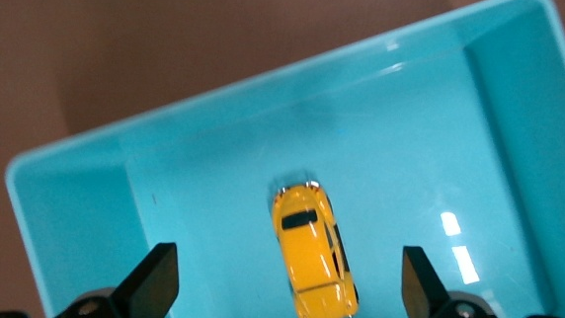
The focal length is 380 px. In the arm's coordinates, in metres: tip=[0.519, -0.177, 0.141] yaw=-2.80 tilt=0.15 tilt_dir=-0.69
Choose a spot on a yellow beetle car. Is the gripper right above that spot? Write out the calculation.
Yellow beetle car: pixel (303, 222)
Spot straight below the gripper: (315, 195)
Offset right in the picture ≈ -0.008 m
Offset up in the picture ≈ -0.017 m
Picture right, in the arm's axes = (cos(yaw), sin(yaw)) = (cos(-2.80), sin(-2.80)) = (-0.942, -0.335)
Picture up, in the arm's axes = (-sin(yaw), cos(yaw)) = (0.335, -0.942)
Move = offset right × picture right + offset up × picture up = -0.008 × (-0.942, -0.335) + (-0.017) × (0.335, -0.942) = (0.002, 0.019) m
New position = tip + move = (0.519, -0.177) + (0.002, 0.019) = (0.521, -0.158) m
Distance to move = √(0.002² + 0.019²) = 0.019 m
Lined up (within 0.02 m)? 0.019 < 0.02, so yes
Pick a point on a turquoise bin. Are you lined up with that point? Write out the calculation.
Turquoise bin: pixel (444, 128)
Spot straight below the gripper: (315, 195)
Offset right in the picture ≈ 0.101 m
Offset up in the picture ≈ 0.050 m
Picture right, in the arm's axes = (cos(yaw), sin(yaw)) = (cos(-2.80), sin(-2.80)) = (-0.942, -0.335)
Picture up, in the arm's axes = (-sin(yaw), cos(yaw)) = (0.335, -0.942)
Move = offset right × picture right + offset up × picture up = 0.101 × (-0.942, -0.335) + 0.050 × (0.335, -0.942) = (-0.078, -0.081) m
New position = tip + move = (0.519, -0.177) + (-0.078, -0.081) = (0.441, -0.258) m
Distance to move = √((-0.078)² + (-0.081)²) = 0.112 m
Lined up (within 0.02 m)? 0.112 ≥ 0.02, so no
